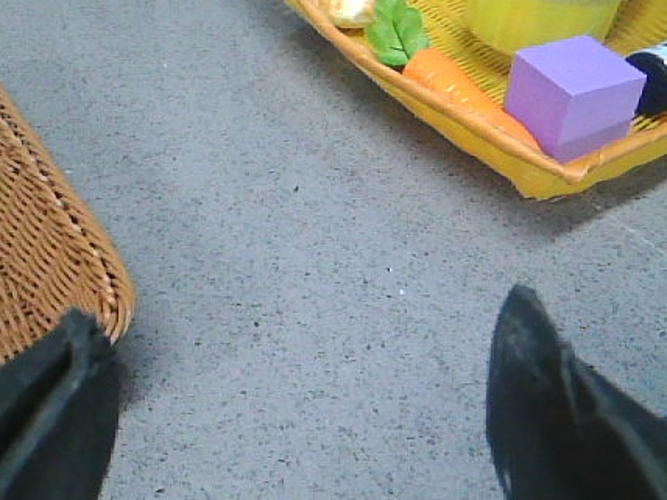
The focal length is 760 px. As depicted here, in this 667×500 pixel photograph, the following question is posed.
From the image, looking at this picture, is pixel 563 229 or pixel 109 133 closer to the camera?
pixel 563 229

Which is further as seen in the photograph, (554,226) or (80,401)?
(554,226)

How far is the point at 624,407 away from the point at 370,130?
0.475 m

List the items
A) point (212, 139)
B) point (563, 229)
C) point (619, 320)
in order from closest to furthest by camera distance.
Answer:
point (619, 320)
point (563, 229)
point (212, 139)

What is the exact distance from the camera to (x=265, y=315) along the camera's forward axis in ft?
1.384

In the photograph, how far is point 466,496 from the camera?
0.350m

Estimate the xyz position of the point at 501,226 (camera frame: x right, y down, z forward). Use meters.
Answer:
(0.104, -0.015, 0.479)

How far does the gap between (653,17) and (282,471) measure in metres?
0.485

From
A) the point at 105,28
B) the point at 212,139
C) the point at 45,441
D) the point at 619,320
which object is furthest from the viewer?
the point at 105,28

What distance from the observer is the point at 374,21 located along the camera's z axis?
0.565m

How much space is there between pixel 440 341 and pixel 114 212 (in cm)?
21.9

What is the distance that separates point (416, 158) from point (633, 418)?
1.477 feet

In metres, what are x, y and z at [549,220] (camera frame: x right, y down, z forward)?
(0.136, -0.019, 0.484)

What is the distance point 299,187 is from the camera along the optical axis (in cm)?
50.2

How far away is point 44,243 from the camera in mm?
390

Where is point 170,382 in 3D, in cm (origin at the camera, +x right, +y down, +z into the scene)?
(-8.2, 6.6, 38.9)

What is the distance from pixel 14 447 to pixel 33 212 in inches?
13.53

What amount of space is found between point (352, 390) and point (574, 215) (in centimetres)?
19.7

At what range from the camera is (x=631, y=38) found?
633 millimetres

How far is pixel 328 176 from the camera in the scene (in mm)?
511

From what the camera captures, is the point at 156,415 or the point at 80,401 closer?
the point at 80,401

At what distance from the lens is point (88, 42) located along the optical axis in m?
0.631

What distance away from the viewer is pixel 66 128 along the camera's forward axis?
21.39 inches
